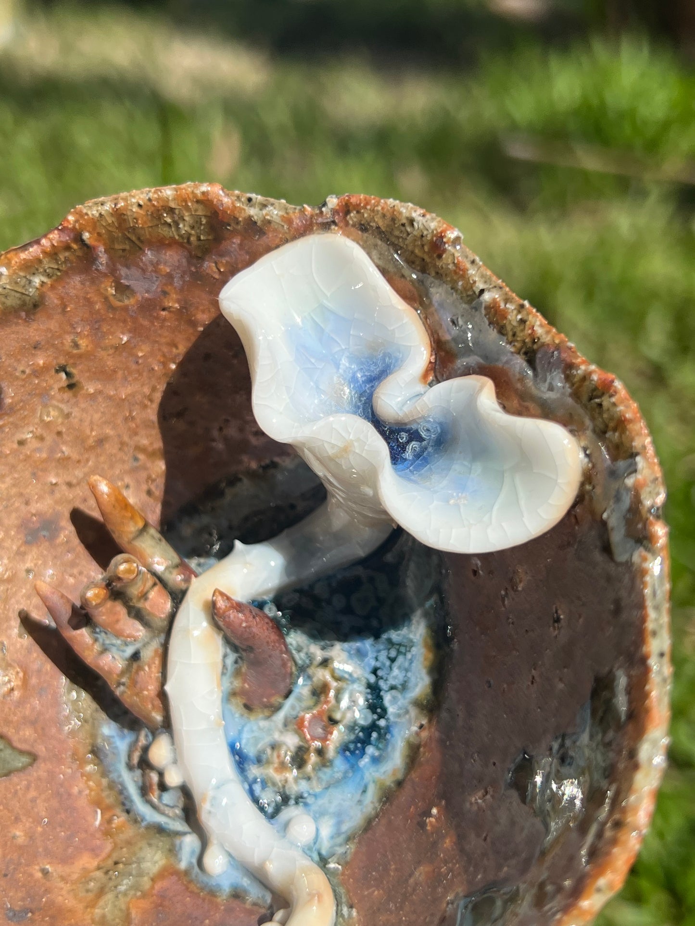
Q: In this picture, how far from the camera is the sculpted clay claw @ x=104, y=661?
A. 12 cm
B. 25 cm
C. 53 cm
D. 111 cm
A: A. 12 cm
